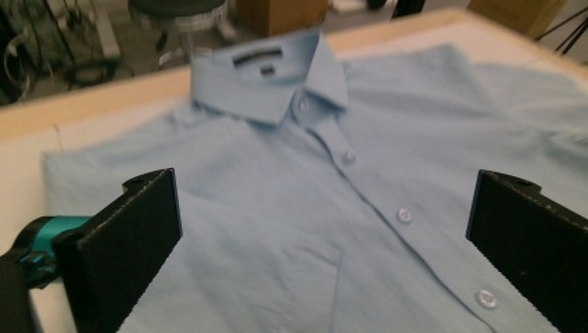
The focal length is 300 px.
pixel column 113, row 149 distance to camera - 25.0 centimeters
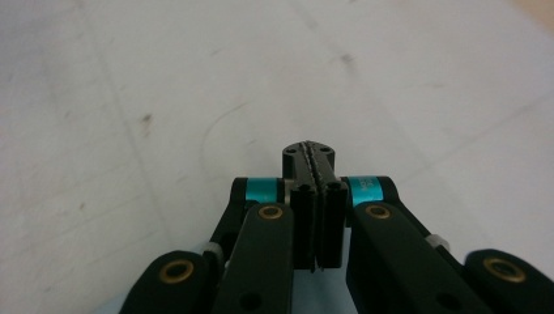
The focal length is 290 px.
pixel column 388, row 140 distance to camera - 14.5 centimeters
